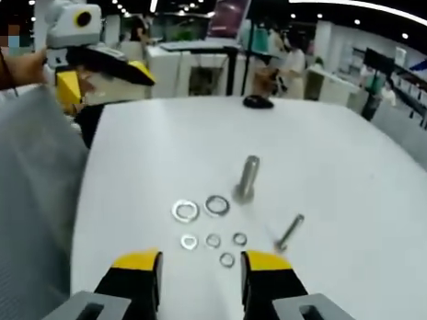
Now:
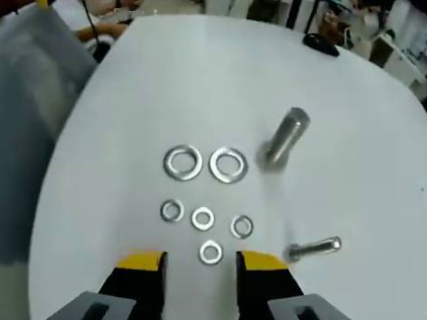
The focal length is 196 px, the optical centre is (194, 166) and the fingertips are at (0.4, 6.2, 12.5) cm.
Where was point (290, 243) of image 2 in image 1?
[275, 241]
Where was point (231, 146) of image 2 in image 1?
[213, 194]
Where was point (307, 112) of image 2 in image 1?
[258, 156]
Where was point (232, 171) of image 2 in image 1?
[219, 208]
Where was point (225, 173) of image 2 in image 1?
[215, 211]
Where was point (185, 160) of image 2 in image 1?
[186, 209]
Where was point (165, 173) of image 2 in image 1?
[174, 220]
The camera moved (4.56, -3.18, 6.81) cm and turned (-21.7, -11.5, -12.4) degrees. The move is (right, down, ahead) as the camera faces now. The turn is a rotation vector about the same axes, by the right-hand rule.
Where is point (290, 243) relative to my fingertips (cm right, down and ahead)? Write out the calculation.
Same point in image 1: (275, 241)
Lens distortion: significant, but it mostly cancels in the depth
Without the rotation = (275, 241) rotated by (21.7, 11.5, 12.4) degrees = (305, 187)
Shift in y = 187 - 243 = -56 px
Pixels from centre = 187 - 166 = 21 px
Depth = (focal length * move down - pixels from centre * move ahead) / shift = (196 * (-3.18) - 21 * 6.81) / (-56) = (-623.28 - 143.01) / (-56) = -766.29 / (-56) = 13.7 cm
Right of the camera: about 7.8 cm
Down from the camera: about 6.2 cm
From the fingertips = (right, down, depth) - fingertips = (7.8, 6.2, 13.7) - (0.4, 6.2, 12.5) = (7.4, 0.0, 1.2) cm
Is that point where the fingertips would close? no
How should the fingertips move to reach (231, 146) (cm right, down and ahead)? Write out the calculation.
Same point in image 1: (213, 194)
Lens distortion: small
Without the rotation = (213, 194) rotated by (21.7, 11.5, 12.4) degrees = (256, 127)
Shift in x = 256 - 231 = 25 px
Pixels from centre = 256 - 194 = 62 px
Depth = (focal length * move right - pixels from centre * move ahead) / shift = (196 * 4.56 - 62 * 6.81) / 25 = (893.76 - 422.22) / 25 = 471.54 / 25 = 18.9 cm
Right of the camera = (x - centre x) * depth / focal length = (231 - 194) * 18.9 / 196 = 3.6 cm
Down from the camera = (y - centre y) * depth / focal length = (146 - 166) * 18.9 / 196 = -1.9 cm
From the fingertips = (right, down, depth) - fingertips = (3.6, -1.9, 18.9) - (0.4, 6.2, 12.5) = (3.2, -8.1, 6.4) cm
Is that point where the fingertips would close? no
